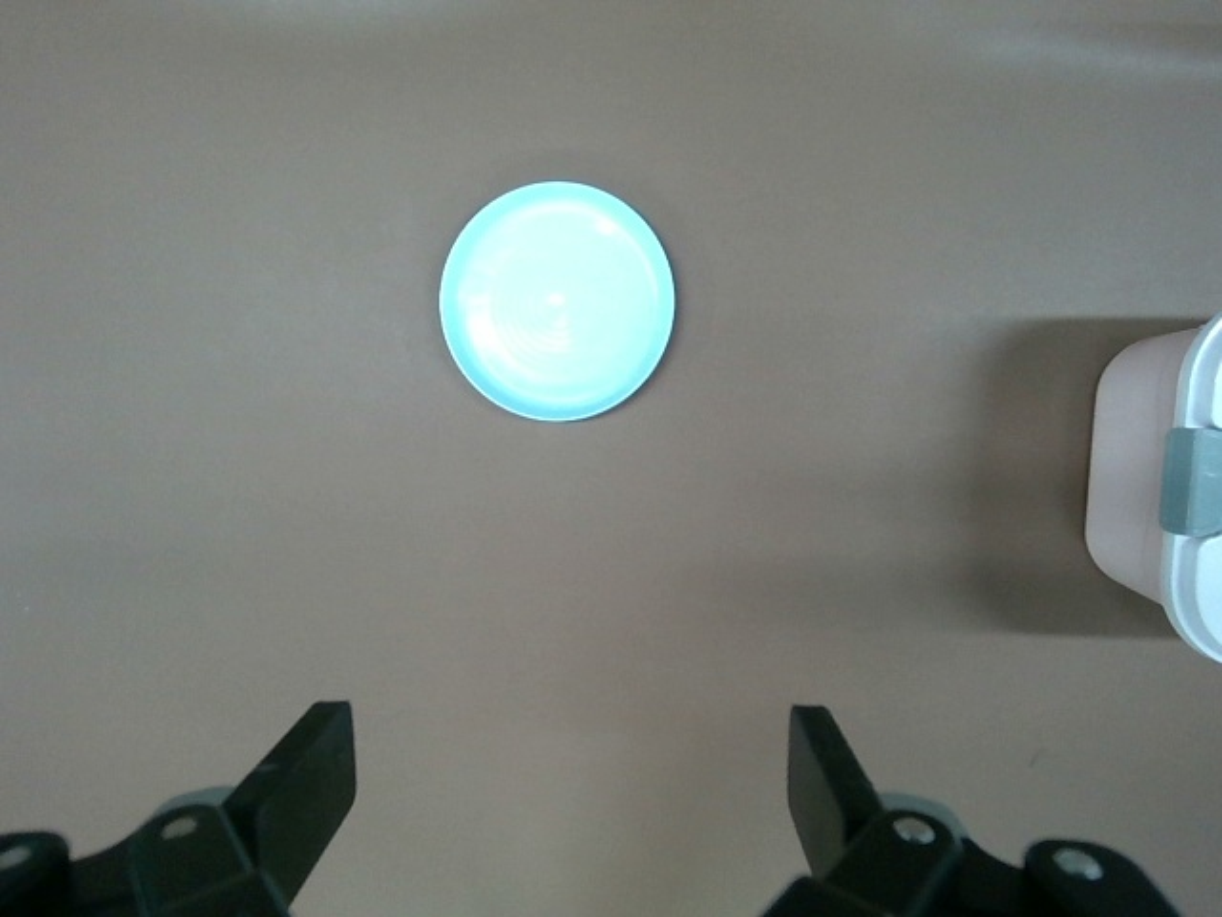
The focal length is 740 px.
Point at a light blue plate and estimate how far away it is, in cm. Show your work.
Pixel: (558, 281)
Edge pixels: (556, 182), (556, 421)
Size in pixels = 421 - 182 = 239 px
Physical size ≈ 18.6 cm
Depth = focal length · physical size / size in pixels = 740 · 18.6 / 239 = 57.6 cm
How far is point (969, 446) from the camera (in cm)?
59.5
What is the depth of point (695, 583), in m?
0.616
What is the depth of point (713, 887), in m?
0.642
